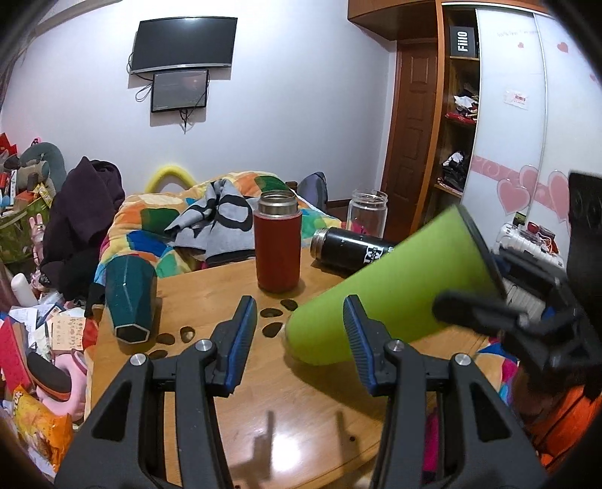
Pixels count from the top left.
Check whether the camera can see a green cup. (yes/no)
Yes
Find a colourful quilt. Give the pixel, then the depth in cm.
<157, 220>, 67.7 cm
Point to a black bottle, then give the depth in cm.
<350, 248>, 33.6 cm
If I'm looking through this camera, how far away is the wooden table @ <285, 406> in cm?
About 16.4 cm
